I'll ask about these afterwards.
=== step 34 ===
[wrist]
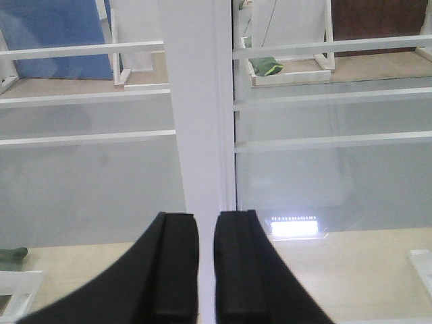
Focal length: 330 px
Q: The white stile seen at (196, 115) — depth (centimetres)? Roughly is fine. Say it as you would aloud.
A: Forty-three centimetres
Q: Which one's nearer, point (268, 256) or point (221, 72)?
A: Point (268, 256)
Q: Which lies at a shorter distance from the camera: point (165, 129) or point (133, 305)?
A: Point (133, 305)
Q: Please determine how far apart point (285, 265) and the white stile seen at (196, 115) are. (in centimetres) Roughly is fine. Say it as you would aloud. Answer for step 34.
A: Thirty-five centimetres
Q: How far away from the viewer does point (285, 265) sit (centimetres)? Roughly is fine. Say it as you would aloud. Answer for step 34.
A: Nine centimetres
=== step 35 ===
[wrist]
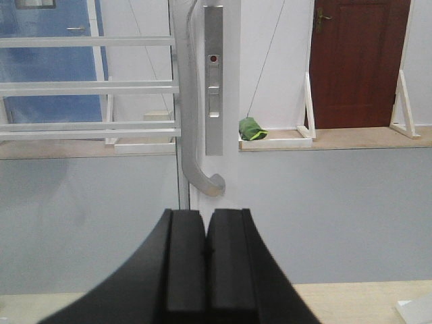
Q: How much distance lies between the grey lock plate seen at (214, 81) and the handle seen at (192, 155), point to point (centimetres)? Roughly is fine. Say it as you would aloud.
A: Twelve centimetres
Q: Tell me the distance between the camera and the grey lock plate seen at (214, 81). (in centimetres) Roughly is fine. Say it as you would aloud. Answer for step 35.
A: Forty-eight centimetres
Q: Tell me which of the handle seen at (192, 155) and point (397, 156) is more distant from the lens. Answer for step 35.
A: Point (397, 156)
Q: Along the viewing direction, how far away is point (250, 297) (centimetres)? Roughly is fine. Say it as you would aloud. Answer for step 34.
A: Seven centimetres
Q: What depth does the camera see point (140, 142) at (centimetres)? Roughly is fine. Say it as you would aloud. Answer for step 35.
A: Fifty-four centimetres
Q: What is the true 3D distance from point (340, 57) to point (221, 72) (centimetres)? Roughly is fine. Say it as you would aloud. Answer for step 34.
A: Fifteen centimetres
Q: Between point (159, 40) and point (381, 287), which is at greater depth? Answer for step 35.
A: Point (381, 287)
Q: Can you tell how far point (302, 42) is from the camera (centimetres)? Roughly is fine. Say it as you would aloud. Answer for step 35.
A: Three hundred seven centimetres
